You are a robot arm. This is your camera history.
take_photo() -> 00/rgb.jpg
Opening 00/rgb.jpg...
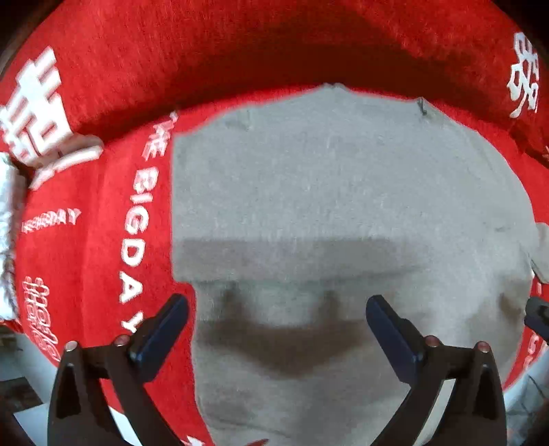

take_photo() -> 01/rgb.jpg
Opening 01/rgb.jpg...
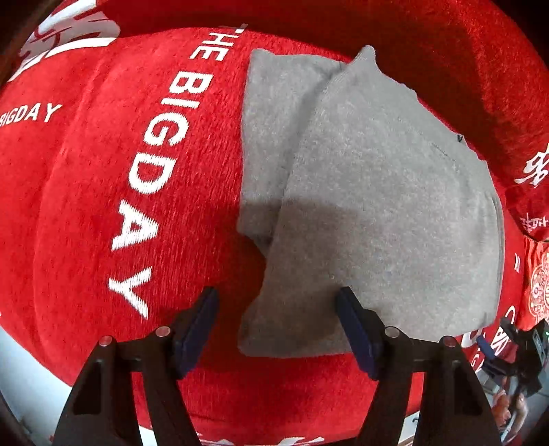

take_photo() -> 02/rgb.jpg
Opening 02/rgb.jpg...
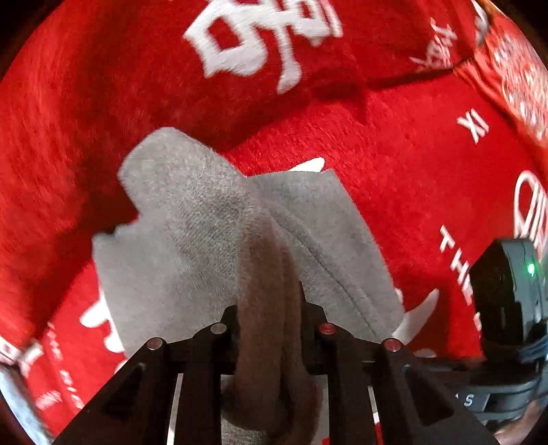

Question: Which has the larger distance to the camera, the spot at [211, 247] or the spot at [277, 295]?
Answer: The spot at [211, 247]

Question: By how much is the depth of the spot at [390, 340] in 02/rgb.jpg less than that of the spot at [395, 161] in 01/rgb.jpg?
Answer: 7.6 centimetres

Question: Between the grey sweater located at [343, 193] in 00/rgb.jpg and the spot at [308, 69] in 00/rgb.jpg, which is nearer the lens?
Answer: The grey sweater located at [343, 193] in 00/rgb.jpg

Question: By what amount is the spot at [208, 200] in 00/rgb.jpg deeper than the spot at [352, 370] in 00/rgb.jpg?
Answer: 5.3 centimetres

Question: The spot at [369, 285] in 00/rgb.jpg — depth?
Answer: 15.2 centimetres

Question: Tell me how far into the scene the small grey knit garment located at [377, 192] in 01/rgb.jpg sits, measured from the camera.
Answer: 13.4 centimetres

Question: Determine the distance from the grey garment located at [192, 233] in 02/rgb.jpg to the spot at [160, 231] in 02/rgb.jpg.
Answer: 2.3 centimetres

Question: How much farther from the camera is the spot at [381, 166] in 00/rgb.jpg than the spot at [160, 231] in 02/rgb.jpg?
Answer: 5.0 centimetres

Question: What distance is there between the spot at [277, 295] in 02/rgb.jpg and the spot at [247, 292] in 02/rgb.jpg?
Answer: 1.3 centimetres

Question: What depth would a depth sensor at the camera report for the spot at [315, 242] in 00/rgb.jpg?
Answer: 16.6 centimetres

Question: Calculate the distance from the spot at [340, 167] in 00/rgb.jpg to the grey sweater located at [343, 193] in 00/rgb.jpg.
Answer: 2.6 centimetres

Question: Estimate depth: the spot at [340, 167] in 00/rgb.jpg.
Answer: 18.1 centimetres

